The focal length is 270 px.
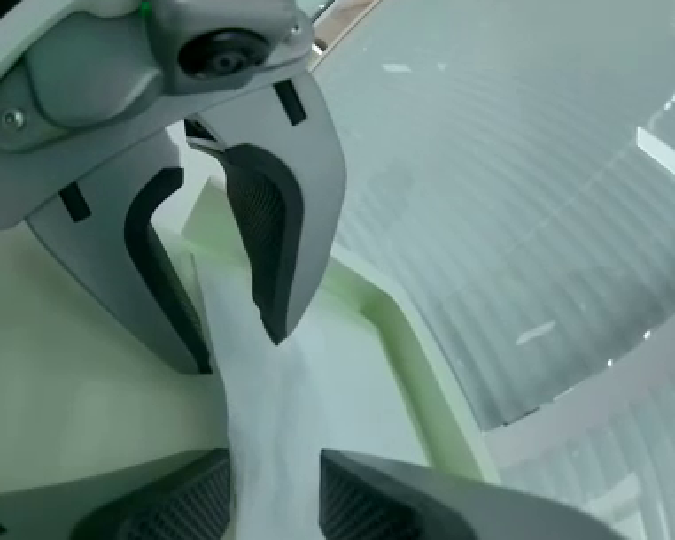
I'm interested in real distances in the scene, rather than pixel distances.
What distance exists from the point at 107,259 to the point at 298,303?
0.290ft

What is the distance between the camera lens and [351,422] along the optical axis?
147mm

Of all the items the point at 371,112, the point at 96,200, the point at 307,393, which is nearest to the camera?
the point at 96,200

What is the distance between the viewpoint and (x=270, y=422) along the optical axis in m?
0.116

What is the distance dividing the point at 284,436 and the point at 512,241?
0.287m

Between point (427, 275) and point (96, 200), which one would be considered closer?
point (96, 200)

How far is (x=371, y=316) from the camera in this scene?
0.236 metres

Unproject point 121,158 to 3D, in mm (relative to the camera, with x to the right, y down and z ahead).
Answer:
(-69, -42, 70)

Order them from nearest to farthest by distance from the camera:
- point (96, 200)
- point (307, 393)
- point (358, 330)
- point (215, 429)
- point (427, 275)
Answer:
1. point (96, 200)
2. point (215, 429)
3. point (307, 393)
4. point (358, 330)
5. point (427, 275)

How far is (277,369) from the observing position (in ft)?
0.459

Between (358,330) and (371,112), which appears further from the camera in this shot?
(371,112)

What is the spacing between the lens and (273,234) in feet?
0.395

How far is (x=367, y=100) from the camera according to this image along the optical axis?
1.879ft

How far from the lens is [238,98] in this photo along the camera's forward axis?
0.284 feet

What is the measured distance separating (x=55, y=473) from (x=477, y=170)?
0.446 m

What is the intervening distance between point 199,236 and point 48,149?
0.379 feet

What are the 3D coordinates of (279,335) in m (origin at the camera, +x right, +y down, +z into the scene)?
(-0.030, 0.034, 0.133)

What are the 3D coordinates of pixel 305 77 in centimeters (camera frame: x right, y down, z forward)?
(-0.9, -7.6, 9.7)

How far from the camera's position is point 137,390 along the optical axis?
0.275 ft

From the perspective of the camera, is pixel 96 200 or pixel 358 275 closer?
pixel 96 200

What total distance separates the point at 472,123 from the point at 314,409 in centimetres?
42.6

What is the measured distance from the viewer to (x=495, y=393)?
0.220m

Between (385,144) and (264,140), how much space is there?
427 millimetres
